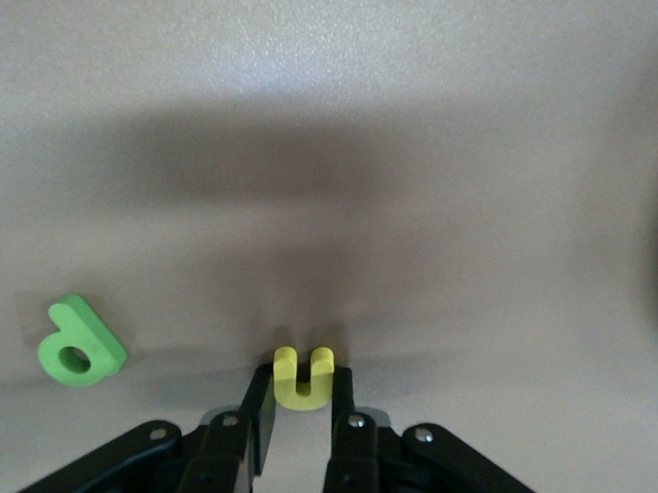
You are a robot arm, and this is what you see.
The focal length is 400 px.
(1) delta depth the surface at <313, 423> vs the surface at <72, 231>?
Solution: I'd say 3.3 cm.
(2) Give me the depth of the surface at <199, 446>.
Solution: The depth is 11.3 cm.
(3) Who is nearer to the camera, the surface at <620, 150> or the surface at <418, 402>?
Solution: I'd say the surface at <620, 150>.
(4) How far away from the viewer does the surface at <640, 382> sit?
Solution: 16.7 cm from the camera.
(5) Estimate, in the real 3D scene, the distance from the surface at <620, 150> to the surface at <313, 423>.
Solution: 15.3 cm
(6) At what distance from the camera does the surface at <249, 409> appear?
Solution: Approximately 12.7 cm.
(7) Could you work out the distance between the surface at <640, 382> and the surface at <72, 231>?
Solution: My estimate is 22.9 cm.
